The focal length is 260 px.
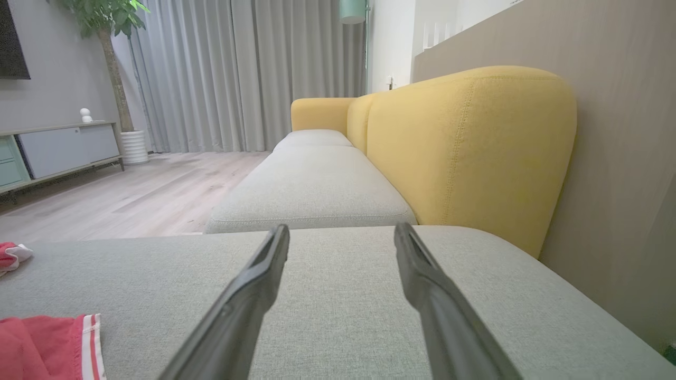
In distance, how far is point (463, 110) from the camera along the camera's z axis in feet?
1.81

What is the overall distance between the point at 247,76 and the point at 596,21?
354.3 centimetres

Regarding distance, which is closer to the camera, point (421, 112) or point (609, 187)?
point (609, 187)

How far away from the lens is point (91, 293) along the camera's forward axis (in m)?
0.30

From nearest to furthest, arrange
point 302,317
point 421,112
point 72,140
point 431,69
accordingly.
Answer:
point 302,317 → point 421,112 → point 431,69 → point 72,140

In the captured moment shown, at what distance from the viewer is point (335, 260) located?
1.217 feet

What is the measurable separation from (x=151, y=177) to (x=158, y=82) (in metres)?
1.74

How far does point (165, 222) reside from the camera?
4.691 ft

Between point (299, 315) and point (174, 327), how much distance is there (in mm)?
125

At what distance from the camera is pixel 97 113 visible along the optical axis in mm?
2565

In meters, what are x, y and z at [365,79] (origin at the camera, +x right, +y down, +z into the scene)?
(0.354, -1.741, 3.421)

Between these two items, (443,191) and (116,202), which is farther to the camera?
(116,202)

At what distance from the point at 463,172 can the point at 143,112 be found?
4.10 m

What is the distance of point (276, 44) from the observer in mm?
3212

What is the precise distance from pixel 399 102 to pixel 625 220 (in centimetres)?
72.3

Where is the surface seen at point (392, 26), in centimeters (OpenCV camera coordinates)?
(43.3, -149.4, 206.8)

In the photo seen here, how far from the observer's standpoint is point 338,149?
4.814ft

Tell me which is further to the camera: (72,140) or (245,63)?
(245,63)

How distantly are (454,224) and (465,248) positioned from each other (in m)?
0.22

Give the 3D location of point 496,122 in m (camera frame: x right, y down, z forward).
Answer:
(0.328, -0.185, 0.535)

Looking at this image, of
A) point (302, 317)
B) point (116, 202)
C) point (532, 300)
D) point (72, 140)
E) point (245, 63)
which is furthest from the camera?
point (245, 63)

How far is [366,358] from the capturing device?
229 mm

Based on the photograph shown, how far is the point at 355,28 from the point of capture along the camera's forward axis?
126.35 inches
